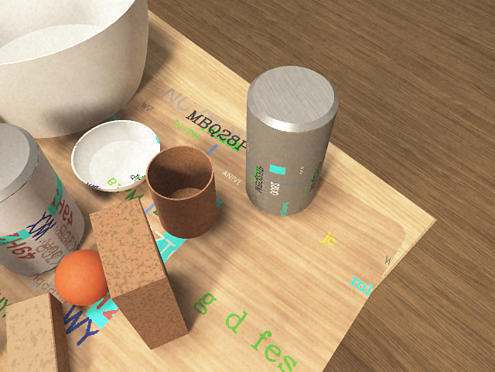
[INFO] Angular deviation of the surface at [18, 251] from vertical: 0 deg
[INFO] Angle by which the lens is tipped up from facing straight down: 34 deg
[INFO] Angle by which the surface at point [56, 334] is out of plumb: 2 deg
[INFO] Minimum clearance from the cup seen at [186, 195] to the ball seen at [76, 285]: 5.3 cm
